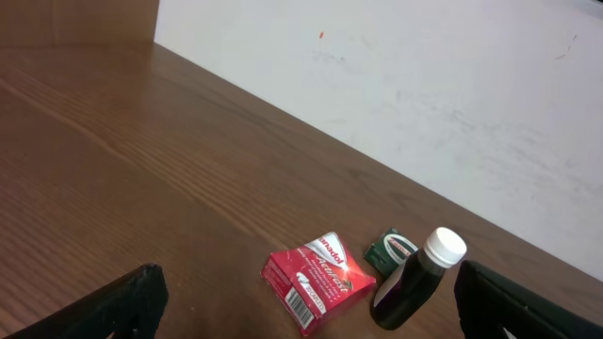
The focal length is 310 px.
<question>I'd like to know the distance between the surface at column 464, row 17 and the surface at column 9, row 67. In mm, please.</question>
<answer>671 millimetres.</answer>
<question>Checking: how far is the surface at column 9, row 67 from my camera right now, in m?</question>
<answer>0.420 metres.</answer>
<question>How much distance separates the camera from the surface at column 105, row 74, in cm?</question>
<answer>50.0 centimetres.</answer>
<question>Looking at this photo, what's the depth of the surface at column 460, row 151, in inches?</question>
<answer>22.0 inches.</answer>
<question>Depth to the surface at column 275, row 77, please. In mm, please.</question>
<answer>636 millimetres.</answer>
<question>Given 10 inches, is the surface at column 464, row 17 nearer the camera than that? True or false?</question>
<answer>False.</answer>
